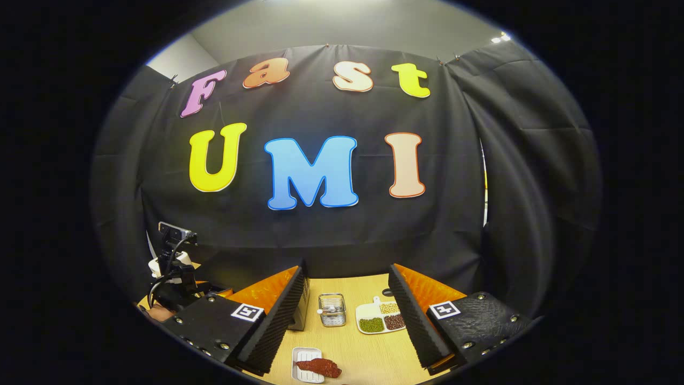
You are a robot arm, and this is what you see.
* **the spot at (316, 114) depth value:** 59.9 centimeters
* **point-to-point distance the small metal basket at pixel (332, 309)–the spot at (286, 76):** 100.9 centimeters
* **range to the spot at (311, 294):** 51.4 centimeters
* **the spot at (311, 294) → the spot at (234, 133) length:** 75.4 centimeters
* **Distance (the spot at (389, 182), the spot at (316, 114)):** 41.0 centimeters
